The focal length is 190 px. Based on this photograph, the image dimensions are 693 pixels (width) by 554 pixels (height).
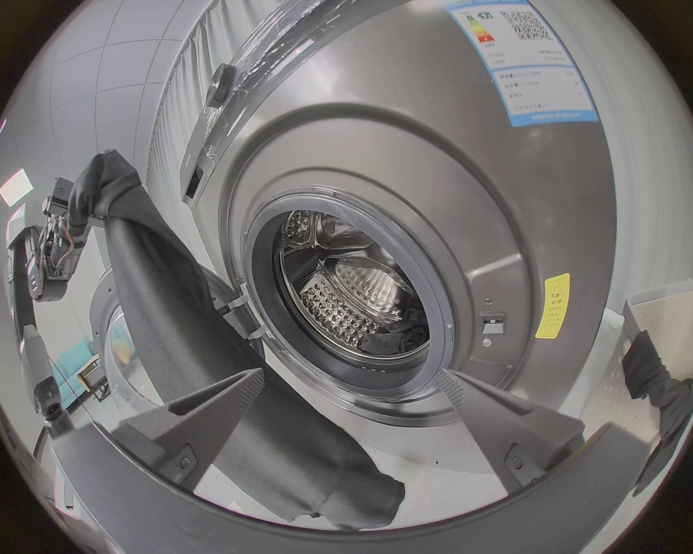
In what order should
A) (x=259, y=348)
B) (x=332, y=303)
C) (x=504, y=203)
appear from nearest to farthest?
(x=504, y=203) < (x=259, y=348) < (x=332, y=303)

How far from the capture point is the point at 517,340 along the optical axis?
4.72 inches

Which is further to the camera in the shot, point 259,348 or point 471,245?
point 259,348

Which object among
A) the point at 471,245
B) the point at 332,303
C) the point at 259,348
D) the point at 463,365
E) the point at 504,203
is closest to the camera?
the point at 504,203

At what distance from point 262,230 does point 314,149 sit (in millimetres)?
130

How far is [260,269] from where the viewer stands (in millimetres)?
307

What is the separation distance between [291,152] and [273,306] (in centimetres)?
27.7

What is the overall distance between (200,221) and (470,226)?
0.445 m

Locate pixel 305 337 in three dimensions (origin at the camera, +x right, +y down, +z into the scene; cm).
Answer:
(-8.8, 12.7, 37.8)

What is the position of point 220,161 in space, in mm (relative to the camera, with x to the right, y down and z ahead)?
(-172, -157, 200)

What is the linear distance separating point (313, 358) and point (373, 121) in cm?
37.1

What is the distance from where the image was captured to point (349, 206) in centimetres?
14.9

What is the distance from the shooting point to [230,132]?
168mm

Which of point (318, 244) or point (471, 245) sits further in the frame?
point (318, 244)

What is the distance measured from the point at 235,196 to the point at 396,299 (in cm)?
50.9

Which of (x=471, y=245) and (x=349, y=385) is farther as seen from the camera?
(x=349, y=385)

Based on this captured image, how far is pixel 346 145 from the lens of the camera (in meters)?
0.130

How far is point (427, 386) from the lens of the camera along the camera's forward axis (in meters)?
0.195

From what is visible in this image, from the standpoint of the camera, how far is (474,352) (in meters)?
0.150

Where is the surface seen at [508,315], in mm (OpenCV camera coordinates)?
(126, 30, 118)

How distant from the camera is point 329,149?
13.9 centimetres

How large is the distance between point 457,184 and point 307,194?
125 mm

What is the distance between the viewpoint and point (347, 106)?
0.107 m
